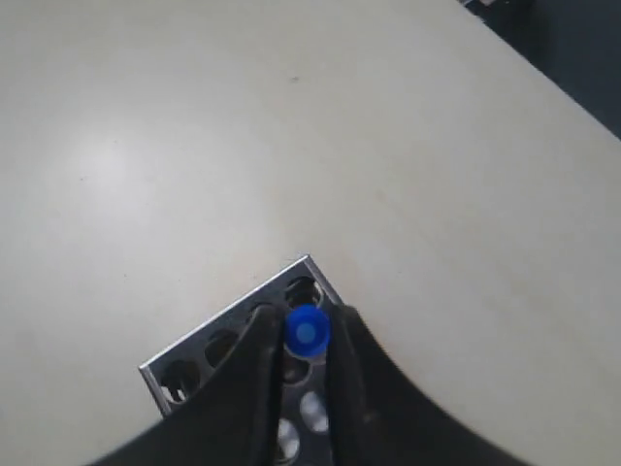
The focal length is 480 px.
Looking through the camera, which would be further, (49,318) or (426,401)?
(49,318)

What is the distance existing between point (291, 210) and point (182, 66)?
18.5 centimetres

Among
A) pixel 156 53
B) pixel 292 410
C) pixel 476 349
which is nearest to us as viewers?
pixel 292 410

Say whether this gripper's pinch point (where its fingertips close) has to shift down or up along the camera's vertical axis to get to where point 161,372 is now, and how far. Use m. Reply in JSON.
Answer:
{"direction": "down", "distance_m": 0.051}

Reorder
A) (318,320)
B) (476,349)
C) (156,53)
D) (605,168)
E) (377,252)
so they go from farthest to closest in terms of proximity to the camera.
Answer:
1. (156,53)
2. (605,168)
3. (377,252)
4. (476,349)
5. (318,320)

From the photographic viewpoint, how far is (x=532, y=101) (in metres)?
0.441

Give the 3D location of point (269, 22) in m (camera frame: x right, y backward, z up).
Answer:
(-0.040, -0.482, 0.190)

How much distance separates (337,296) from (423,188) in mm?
159

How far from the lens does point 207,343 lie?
25.5 cm

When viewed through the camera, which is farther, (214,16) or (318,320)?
(214,16)

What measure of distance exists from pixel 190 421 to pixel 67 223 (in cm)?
36.0

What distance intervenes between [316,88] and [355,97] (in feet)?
0.122

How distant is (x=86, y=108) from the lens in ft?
1.422

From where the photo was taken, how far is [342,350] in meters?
0.093

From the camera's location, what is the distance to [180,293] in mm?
357

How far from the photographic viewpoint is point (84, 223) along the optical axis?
382 millimetres

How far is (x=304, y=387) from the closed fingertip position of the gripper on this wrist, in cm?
14.1

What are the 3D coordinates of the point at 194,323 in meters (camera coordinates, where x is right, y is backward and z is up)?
(-0.083, -0.347, -0.080)

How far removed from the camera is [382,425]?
2.69 inches

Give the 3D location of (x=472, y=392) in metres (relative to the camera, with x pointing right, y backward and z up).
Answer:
(0.111, -0.329, -0.123)

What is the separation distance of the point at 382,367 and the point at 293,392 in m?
0.175

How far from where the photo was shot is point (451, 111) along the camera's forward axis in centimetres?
43.5

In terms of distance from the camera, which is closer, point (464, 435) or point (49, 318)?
point (464, 435)

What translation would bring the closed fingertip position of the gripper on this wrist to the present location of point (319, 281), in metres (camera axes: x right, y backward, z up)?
(0.007, -0.151, -0.007)

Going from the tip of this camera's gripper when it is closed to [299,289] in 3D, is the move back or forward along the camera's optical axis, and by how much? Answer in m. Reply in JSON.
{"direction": "forward", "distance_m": 0.150}

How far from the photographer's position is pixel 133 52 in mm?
463

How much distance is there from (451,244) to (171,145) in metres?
0.249
